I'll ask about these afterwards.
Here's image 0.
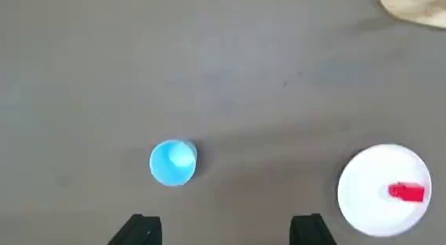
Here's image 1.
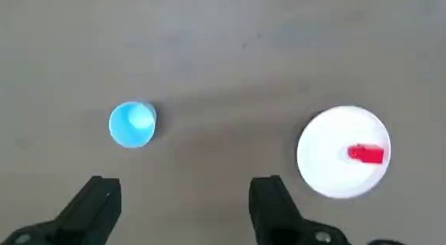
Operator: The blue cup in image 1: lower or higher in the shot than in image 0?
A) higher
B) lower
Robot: A
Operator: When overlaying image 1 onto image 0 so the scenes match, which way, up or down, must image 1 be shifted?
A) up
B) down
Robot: B
